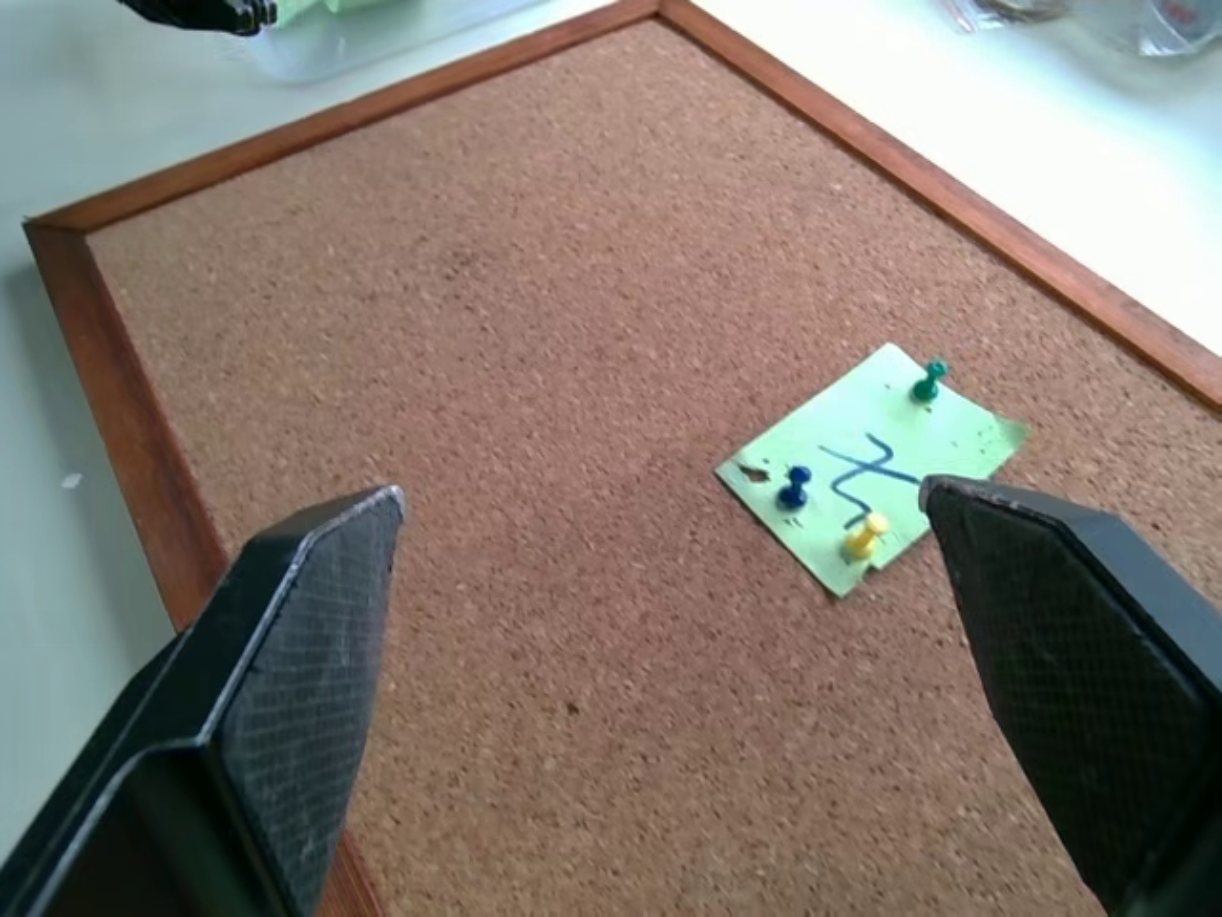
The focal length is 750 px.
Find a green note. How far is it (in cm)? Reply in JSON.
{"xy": [867, 440], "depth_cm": 21.8}
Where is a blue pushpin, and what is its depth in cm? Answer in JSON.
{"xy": [791, 497], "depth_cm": 20.6}
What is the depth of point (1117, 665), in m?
0.07
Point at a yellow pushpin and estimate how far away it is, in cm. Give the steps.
Location: (860, 545)
Endpoints: (850, 554), (885, 518)
Span in pixels = √((885 - 850)² + (554 - 518)²) = 50 px
Physical span ≈ 1.4 cm
Depth = focal length · physical span / span in pixels = 750 · 1.4 / 50 = 21.0 cm
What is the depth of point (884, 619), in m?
0.19
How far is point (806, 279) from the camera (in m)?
0.25
